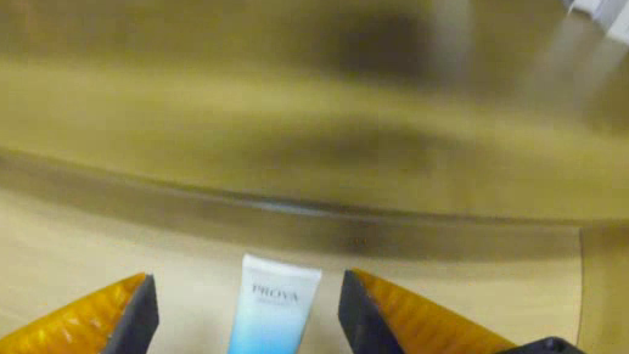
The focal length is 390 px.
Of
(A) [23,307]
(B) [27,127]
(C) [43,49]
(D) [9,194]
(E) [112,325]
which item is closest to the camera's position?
(E) [112,325]

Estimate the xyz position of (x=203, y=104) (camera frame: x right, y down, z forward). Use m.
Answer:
(-0.044, -0.033, 0.151)

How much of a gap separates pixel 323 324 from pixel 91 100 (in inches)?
7.46

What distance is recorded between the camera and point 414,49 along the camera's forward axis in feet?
0.601

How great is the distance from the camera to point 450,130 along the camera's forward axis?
6.22 inches

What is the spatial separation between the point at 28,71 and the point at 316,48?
0.146 meters

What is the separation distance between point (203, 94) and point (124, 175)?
0.051m

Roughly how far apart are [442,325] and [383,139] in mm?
84

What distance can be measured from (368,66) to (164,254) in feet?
0.561

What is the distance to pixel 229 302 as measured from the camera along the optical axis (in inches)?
8.62

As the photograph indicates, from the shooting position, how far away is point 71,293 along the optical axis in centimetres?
19.9

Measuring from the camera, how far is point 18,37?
0.524 ft

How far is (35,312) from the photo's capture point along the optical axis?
0.186 metres

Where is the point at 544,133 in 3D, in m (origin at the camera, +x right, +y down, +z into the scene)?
(0.113, -0.019, 0.165)

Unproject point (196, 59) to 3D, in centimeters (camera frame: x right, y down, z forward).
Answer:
(-5.3, -6.1, 16.4)

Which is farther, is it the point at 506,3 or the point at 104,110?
the point at 506,3

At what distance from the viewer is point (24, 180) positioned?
227mm

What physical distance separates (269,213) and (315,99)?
0.116 m

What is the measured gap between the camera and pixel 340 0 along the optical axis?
0.199 metres

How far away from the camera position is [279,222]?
0.817ft

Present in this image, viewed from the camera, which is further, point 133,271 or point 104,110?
point 133,271

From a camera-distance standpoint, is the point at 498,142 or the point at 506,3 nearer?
the point at 498,142

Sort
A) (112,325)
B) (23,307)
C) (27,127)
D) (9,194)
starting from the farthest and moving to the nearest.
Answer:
(9,194) > (23,307) > (27,127) > (112,325)
